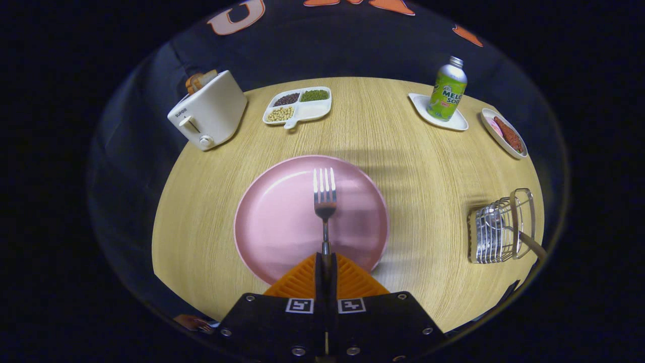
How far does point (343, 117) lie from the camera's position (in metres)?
0.322

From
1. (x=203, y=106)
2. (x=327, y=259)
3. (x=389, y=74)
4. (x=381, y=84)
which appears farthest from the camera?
(x=389, y=74)

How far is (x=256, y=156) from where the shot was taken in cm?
30.1

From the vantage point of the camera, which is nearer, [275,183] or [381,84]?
[275,183]

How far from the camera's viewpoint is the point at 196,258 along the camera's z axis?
205 mm

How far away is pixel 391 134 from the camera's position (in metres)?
0.281

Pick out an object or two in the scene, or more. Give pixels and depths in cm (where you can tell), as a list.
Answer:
- wire cutlery holder [498, 227]
- wooden table [412, 176]: 23.3 cm
- white toaster [209, 111]: 24.0 cm
- metal fork [325, 193]: 18.8 cm
- green bottle [447, 91]: 19.7 cm
- pink plate [271, 222]: 22.2 cm

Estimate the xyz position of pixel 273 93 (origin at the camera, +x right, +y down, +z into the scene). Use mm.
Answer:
(-177, -362, 442)

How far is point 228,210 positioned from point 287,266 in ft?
0.497

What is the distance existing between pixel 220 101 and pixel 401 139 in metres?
0.394

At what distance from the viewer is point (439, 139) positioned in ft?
0.862

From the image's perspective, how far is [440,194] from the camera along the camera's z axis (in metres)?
0.211

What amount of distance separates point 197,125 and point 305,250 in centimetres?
35.2

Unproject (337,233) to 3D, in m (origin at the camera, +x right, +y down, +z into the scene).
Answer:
(0.014, 0.066, 0.204)

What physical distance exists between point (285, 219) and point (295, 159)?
0.327 ft

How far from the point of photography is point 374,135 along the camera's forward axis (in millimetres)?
285

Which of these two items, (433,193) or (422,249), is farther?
(433,193)

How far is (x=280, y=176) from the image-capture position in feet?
0.810
